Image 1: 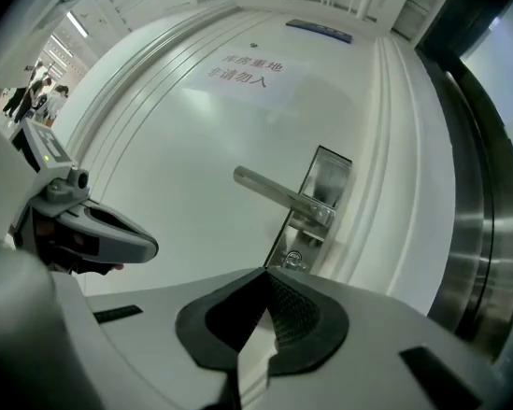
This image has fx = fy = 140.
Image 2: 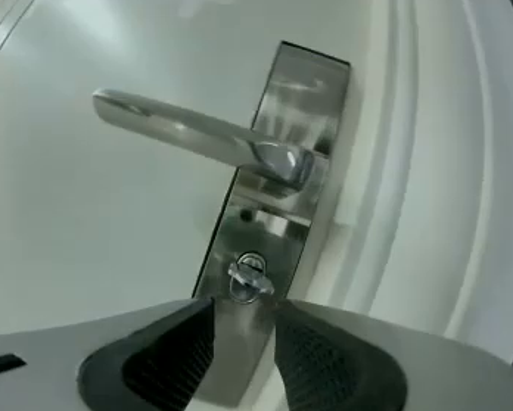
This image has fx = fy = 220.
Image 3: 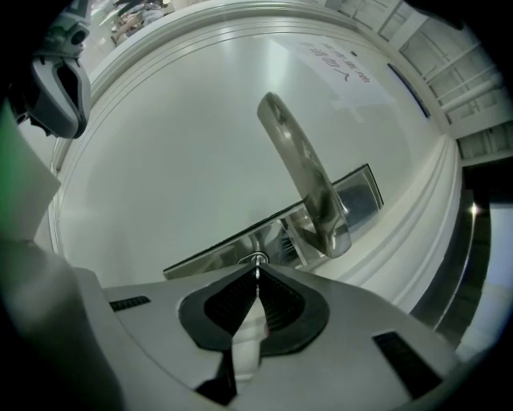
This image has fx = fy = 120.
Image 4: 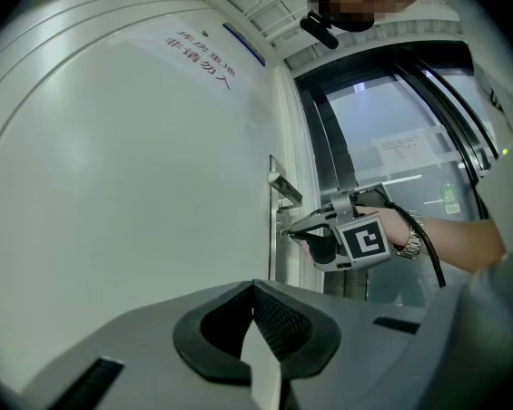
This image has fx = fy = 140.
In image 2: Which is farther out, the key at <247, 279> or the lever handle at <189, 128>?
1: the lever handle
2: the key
2
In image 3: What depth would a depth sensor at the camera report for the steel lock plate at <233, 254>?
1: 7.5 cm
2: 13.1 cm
2
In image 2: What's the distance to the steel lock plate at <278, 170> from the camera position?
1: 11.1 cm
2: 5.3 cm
1
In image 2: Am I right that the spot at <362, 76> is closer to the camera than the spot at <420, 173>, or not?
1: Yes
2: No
2
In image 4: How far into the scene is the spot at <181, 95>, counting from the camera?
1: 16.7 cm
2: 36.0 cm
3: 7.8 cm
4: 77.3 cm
1
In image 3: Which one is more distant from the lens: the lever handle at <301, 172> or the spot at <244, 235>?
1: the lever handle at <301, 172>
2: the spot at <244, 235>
2
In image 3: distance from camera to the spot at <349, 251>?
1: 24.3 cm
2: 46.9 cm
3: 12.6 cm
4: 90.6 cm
3
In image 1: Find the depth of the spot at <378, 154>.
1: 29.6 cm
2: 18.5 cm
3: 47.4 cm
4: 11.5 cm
2
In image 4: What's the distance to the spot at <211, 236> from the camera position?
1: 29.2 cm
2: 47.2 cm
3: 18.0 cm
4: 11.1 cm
3
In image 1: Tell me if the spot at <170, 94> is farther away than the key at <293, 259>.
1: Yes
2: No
1
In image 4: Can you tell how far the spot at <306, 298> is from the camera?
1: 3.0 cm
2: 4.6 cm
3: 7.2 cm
3
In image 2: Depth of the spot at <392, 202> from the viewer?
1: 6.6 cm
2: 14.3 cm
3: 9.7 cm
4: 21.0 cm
2
